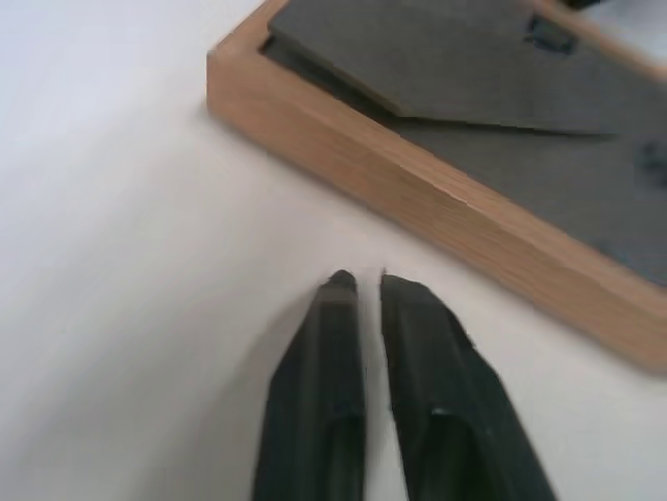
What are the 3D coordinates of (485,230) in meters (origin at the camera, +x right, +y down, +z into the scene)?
(0.042, -0.006, 0.113)

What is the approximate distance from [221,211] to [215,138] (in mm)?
24

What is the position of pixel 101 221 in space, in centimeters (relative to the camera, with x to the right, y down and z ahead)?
(-6.1, -0.8, 10.7)

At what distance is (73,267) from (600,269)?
0.141 metres

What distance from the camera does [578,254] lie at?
0.377 feet

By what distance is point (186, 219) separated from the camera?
109mm

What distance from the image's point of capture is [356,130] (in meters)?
0.110

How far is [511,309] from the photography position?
4.82 inches

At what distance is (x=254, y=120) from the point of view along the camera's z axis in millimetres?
122

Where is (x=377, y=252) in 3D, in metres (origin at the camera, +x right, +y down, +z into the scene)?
(0.012, 0.000, 0.113)

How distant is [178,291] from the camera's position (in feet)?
0.331

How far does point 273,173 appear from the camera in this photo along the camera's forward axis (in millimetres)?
117

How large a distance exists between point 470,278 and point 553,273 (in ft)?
0.076

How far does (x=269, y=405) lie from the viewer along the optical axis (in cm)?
6.4

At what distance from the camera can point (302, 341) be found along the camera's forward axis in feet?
0.232

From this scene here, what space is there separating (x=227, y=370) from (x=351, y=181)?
61 millimetres

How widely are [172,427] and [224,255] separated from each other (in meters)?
0.042

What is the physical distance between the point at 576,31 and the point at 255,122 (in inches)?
6.01
